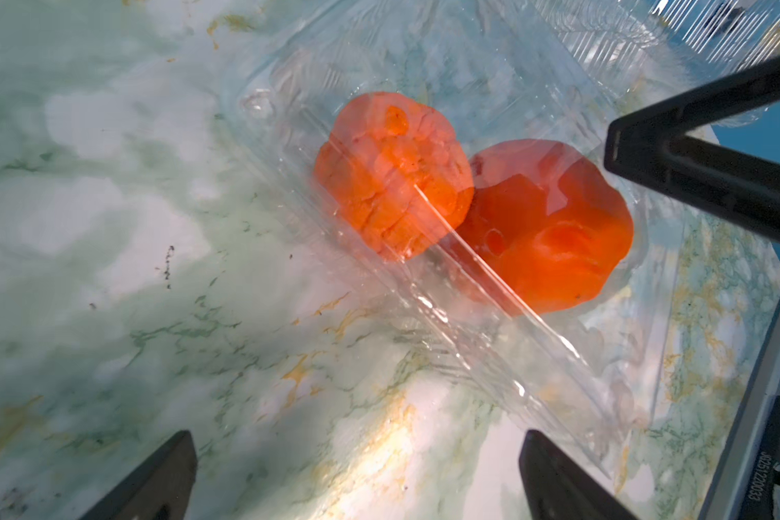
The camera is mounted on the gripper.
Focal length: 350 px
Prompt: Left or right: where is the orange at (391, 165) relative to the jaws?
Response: right

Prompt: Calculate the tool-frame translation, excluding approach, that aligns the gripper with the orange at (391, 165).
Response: 0.015 m right, 0.057 m up

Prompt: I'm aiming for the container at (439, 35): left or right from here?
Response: right

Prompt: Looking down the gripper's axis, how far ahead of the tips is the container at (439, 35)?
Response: 0.202 m

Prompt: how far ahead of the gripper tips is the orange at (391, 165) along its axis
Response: 0.065 m

